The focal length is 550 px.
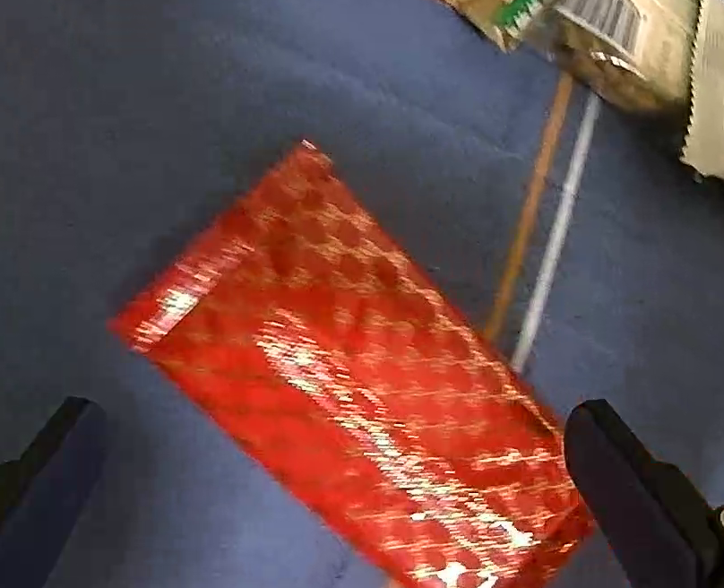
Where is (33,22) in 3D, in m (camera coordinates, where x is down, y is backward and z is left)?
(-0.070, -0.112, 0.086)

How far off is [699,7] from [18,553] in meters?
0.20

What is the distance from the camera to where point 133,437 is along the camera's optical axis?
0.12 meters

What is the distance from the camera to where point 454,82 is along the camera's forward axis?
0.13 m

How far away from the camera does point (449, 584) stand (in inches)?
4.99

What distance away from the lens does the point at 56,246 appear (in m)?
0.11

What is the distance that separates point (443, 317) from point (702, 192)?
96 millimetres

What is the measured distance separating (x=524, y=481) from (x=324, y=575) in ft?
0.18

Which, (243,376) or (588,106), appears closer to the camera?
(243,376)

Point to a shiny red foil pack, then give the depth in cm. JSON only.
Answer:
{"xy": [349, 384], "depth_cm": 12.1}

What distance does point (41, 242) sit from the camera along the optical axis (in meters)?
0.11

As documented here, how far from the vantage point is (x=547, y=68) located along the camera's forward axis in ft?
0.45

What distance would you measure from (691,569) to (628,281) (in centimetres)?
9.1

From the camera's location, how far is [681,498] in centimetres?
7.6

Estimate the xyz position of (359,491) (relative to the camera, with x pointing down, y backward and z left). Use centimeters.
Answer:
(4.6, -12.2, 0.0)

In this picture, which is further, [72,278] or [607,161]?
[607,161]

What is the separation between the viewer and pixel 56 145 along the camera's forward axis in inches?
4.49
